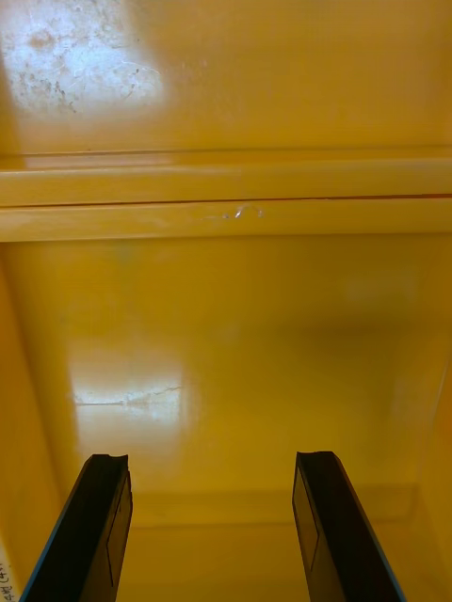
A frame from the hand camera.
If you stretched a string from the point at <179, 300> straight to the point at <207, 490>, how long would it be? -> The distance is about 17.2 cm.
From the camera, how far is the point at <231, 33>? -> Estimated at 19.1 cm.
How far into the scene is the point at <207, 490>, counting from the camera? -> About 30.5 cm from the camera.
